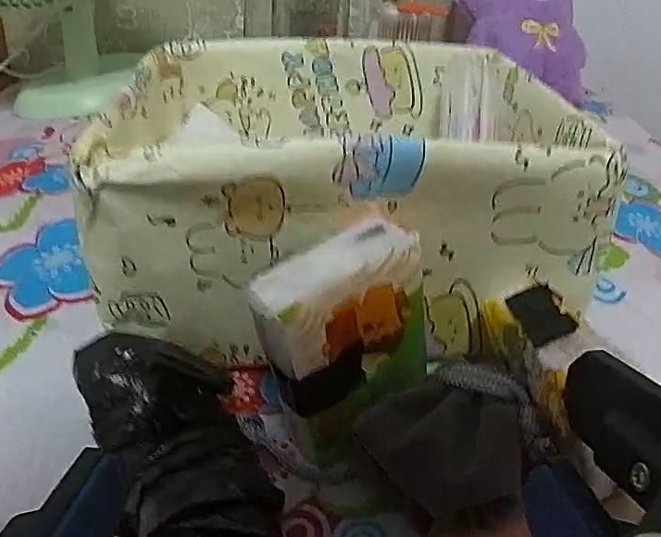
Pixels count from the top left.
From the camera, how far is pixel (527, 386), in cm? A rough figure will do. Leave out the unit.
18
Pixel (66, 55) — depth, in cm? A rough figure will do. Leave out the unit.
52
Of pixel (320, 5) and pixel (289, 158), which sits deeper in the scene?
pixel (320, 5)
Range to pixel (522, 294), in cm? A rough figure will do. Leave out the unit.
20
